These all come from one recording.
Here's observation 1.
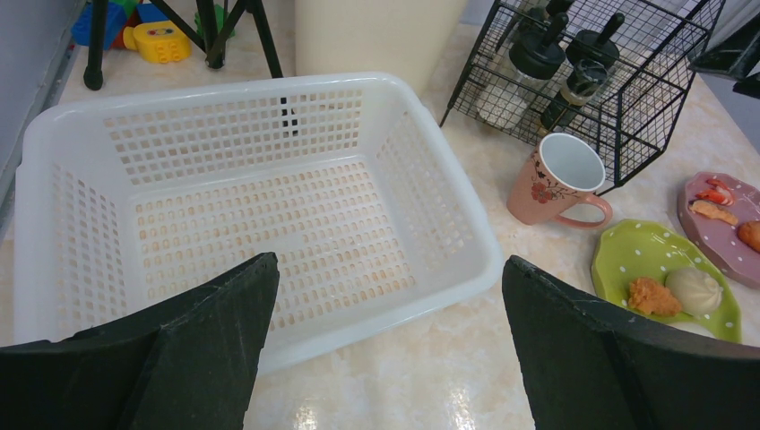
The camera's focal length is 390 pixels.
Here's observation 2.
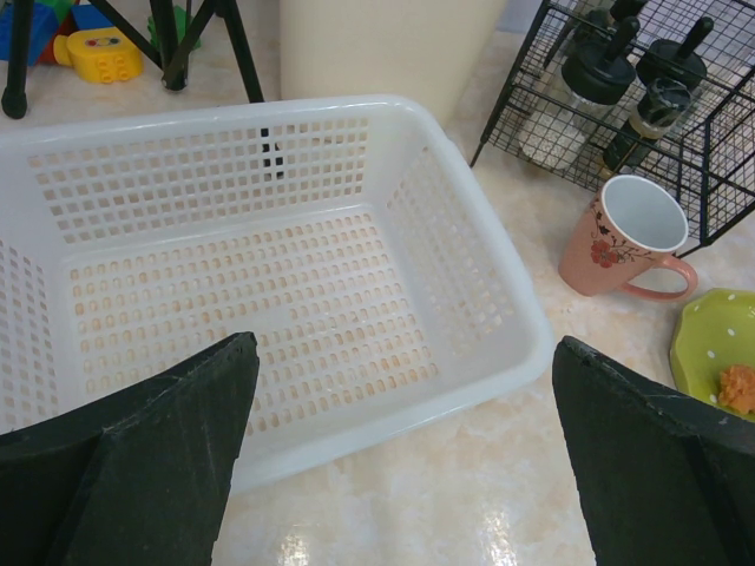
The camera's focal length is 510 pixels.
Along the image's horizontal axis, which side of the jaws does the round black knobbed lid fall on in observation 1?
right
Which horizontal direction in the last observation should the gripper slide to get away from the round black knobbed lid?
left
